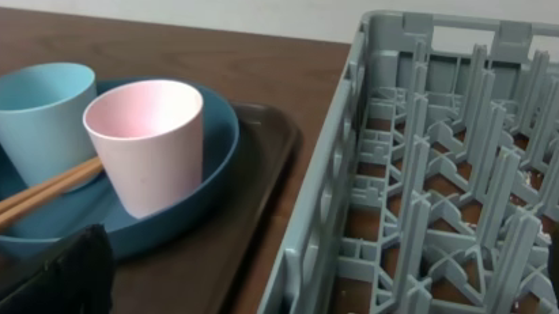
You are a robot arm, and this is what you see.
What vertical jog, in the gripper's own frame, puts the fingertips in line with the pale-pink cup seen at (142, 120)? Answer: 3.0 in down.
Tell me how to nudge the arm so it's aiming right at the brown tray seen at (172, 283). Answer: 3.8 in to the left and 6.1 in down.
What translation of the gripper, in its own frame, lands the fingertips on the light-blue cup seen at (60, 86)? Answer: 8.0 in to the left, 2.4 in down and 9.5 in forward.
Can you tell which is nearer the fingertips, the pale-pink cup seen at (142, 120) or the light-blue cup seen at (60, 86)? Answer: The pale-pink cup.
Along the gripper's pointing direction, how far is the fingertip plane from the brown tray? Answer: Approx. 5.3 in.
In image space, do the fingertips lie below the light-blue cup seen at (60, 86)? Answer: Yes.
